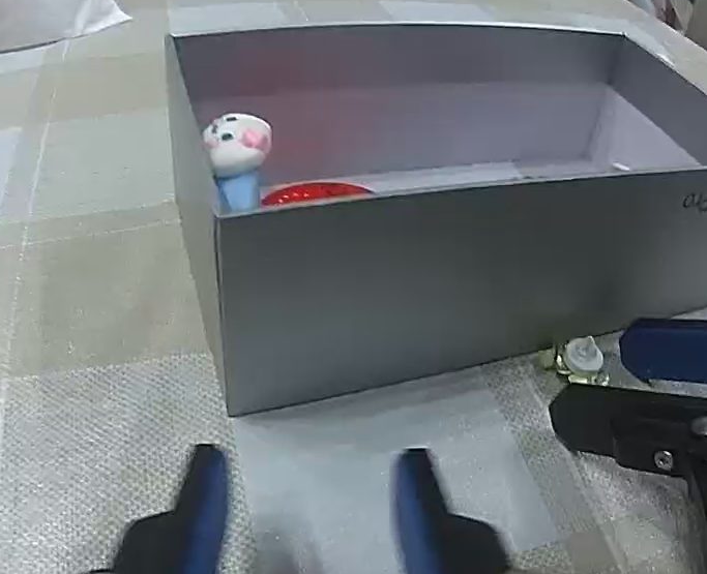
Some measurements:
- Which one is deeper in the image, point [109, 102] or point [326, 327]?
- point [109, 102]
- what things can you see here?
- there's a grey open box, a little figure with a white head and blue body, a shiny red thing, a small clear and white item, two pairs of gripper fingers and a checked tablecloth.
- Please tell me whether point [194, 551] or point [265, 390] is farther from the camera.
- point [265, 390]
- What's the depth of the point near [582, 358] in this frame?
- 168 millimetres
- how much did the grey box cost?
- can't tell, the photo doesn't show what it cost.
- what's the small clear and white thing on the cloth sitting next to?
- it's next to the grey box, by the tips of a gripper on the right.
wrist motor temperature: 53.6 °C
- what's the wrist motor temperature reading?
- it's 53.6 °c
